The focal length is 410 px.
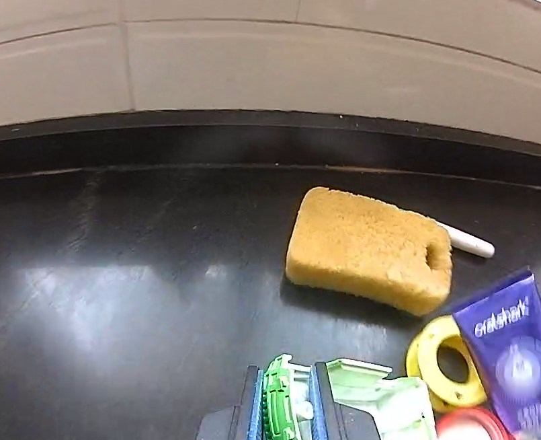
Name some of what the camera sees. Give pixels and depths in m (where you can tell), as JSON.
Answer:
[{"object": "pale green plastic box", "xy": [381, 405]}, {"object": "black counter", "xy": [11, 343], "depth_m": 0.219}]

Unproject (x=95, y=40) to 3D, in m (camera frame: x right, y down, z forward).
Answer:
(-0.122, -0.130, 0.254)

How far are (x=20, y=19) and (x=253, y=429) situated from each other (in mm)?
295

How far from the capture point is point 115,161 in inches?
12.56

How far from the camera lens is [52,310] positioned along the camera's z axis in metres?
0.236

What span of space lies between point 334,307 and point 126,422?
0.145m

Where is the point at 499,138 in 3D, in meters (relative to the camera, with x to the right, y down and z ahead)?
(0.212, -0.083, 0.340)

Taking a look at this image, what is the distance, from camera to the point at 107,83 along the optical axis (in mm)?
283

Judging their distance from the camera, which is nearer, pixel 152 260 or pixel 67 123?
pixel 152 260

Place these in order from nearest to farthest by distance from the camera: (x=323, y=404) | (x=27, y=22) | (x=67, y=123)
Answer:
1. (x=323, y=404)
2. (x=27, y=22)
3. (x=67, y=123)

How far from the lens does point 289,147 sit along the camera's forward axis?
1.067ft

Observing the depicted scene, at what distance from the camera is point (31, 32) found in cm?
23.8

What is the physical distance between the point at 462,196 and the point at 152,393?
295mm

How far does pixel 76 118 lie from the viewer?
30.0 cm

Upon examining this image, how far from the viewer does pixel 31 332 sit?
226mm

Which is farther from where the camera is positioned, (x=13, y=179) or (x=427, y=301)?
(x=13, y=179)

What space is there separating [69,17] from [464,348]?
33.7cm

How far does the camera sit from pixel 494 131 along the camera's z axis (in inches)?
13.28
